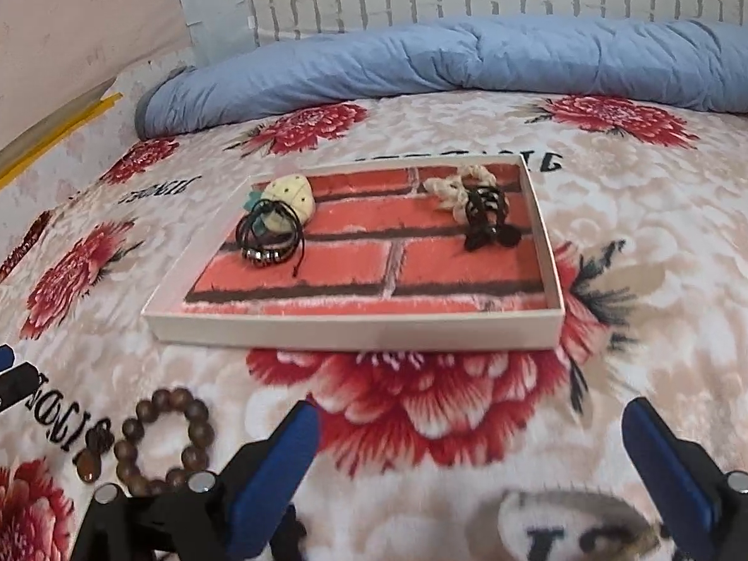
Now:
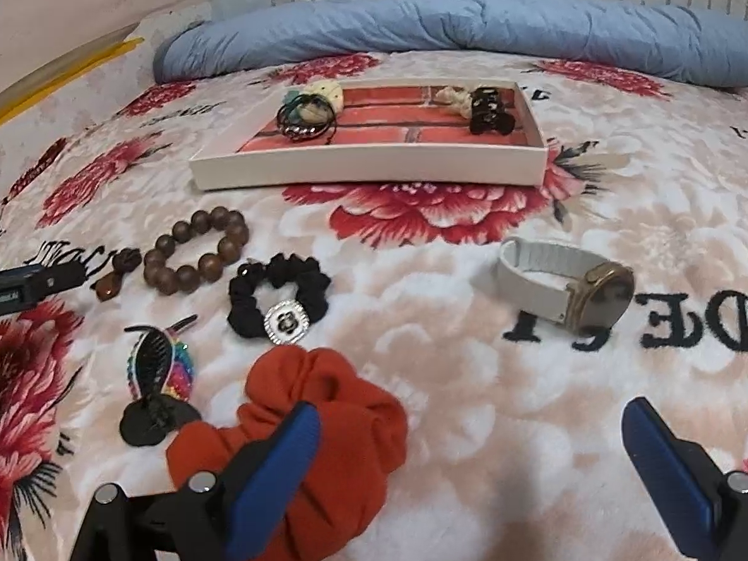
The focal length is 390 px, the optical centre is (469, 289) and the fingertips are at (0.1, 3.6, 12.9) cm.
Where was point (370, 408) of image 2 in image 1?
out of view
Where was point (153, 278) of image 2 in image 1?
[127, 482]
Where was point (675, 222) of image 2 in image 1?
[717, 384]
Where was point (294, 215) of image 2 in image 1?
[260, 402]
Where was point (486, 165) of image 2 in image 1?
[485, 335]
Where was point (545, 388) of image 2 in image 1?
out of view
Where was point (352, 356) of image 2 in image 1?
out of view
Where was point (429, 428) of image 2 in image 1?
out of view
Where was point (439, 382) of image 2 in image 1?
out of view
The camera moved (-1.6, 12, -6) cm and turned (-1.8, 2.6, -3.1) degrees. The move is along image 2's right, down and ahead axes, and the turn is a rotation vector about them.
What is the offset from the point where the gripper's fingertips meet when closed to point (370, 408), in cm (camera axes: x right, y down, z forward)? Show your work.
In image 1: out of view, so can't triangulate
Depth ≈ 13.1 cm
Right of the camera ≈ -3.5 cm
Down from the camera ≈ 4.2 cm
Offset = (right, down, depth) − fingertips = (-3.5, 4.2, 13.1) − (0.1, 3.6, 12.9) = (-3.6, 0.6, 0.2) cm
Between the fingers? maybe
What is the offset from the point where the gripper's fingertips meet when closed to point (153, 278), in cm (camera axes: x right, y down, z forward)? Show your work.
In image 1: (127, 482)
Lens distortion: too large to triangulate
Depth ≈ 21.1 cm
Right of the camera ≈ -22.6 cm
Down from the camera ≈ -0.7 cm
Offset = (right, down, depth) − fingertips = (-22.6, -0.7, 21.1) − (0.1, 3.6, 12.9) = (-22.7, -4.3, 8.2) cm
Between the fingers? no
